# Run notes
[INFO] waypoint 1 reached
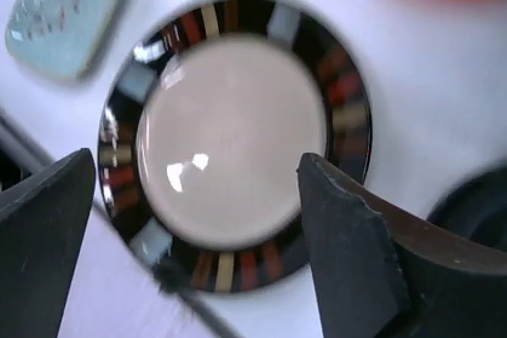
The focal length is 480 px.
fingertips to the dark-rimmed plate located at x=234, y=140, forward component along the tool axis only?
13.2 cm
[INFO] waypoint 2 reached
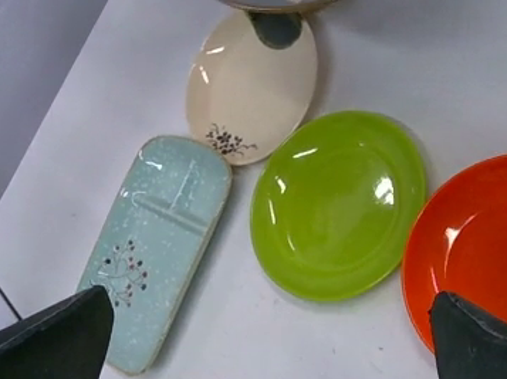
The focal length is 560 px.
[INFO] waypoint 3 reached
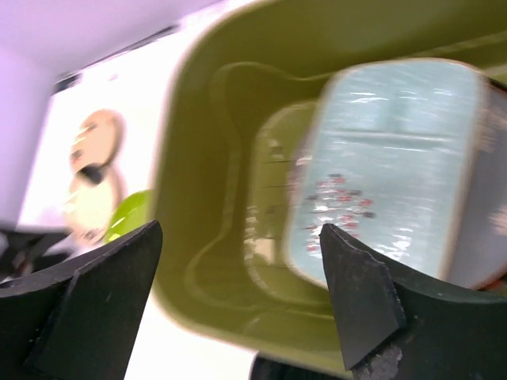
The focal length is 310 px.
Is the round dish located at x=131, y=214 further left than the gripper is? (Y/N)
Y
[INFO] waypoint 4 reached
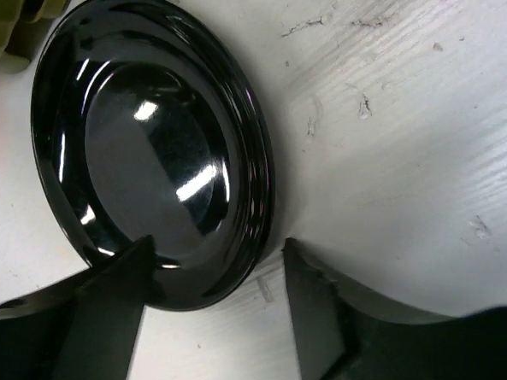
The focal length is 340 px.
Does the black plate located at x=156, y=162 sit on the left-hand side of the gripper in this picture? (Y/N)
Y
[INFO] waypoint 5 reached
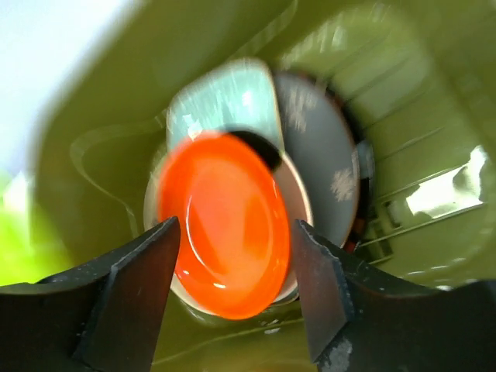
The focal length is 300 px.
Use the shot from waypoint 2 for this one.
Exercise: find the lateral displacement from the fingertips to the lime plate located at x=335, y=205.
Right by 3.9 cm
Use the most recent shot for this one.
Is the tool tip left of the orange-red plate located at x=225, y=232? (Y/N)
N
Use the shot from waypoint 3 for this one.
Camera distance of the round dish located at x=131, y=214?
52.8 cm
